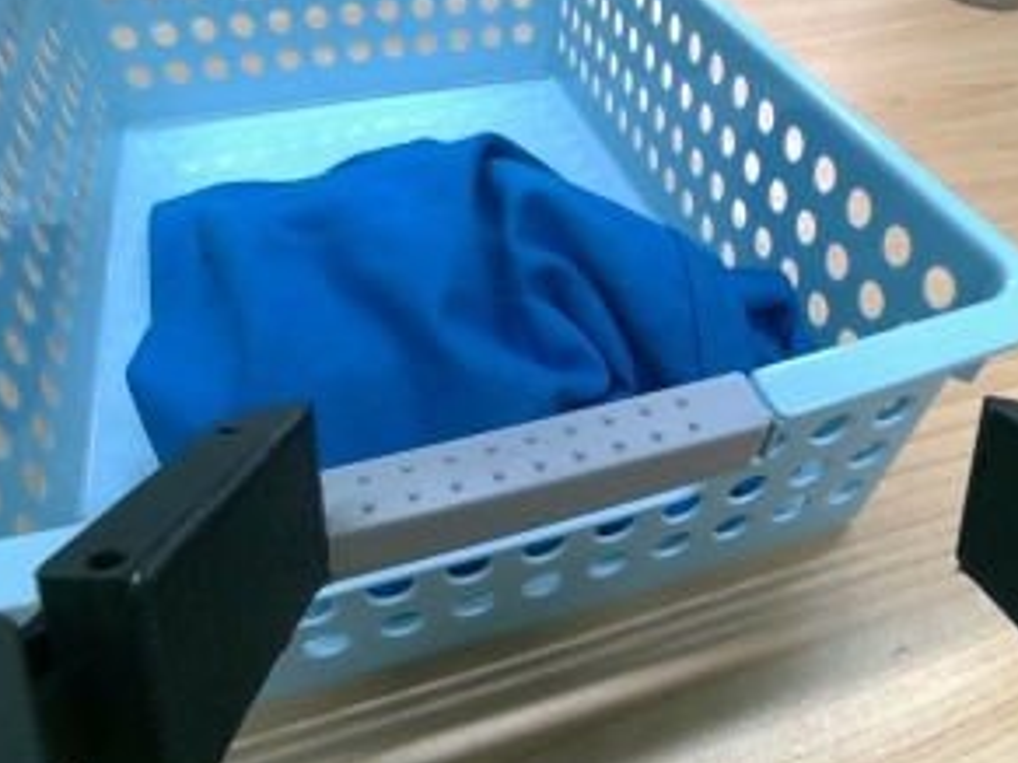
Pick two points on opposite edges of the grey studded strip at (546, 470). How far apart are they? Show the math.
Actual span ≈ 1.5 cm
Opposite edges: (535, 425), (559, 520)
Apparent span = √((559 − 535)² + (520 − 425)²) = 98 px
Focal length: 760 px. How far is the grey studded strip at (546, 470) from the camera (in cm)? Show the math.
Distance from the camera = focal length × actual span ÷ apparent span = 760 × 1.5 ÷ 98 = 11.6 cm
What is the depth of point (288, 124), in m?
0.327
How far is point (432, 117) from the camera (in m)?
0.335
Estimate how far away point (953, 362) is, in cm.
12.5
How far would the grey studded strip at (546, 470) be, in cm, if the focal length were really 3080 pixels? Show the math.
Distance from the camera = focal length × actual span ÷ apparent span = 3080 × 1.5 ÷ 98 = 47.1 cm
